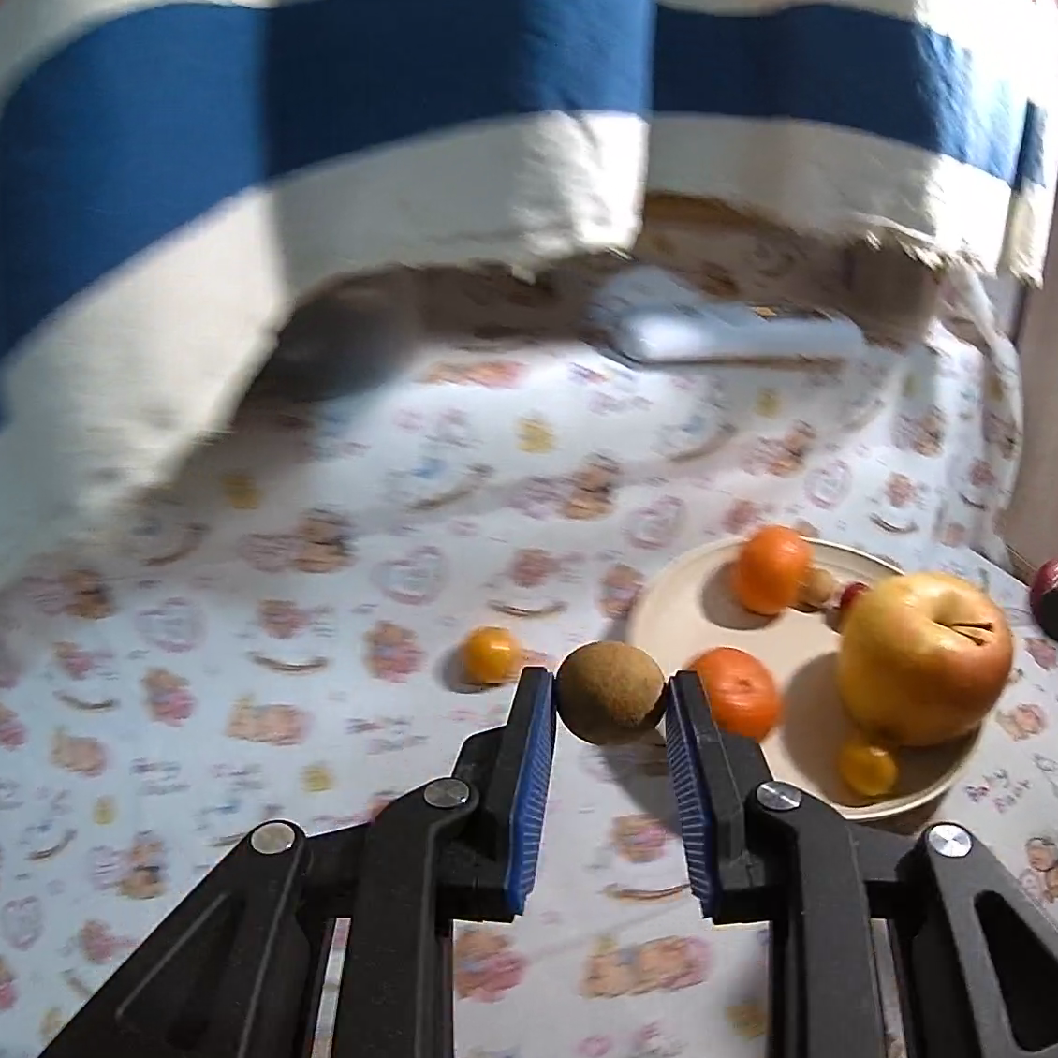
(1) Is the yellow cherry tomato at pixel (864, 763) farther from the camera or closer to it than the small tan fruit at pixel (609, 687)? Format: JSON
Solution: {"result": "farther"}
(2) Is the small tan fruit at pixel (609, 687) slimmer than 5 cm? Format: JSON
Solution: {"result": true}
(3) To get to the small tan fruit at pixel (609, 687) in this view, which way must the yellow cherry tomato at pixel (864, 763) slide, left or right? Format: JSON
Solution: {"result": "left"}
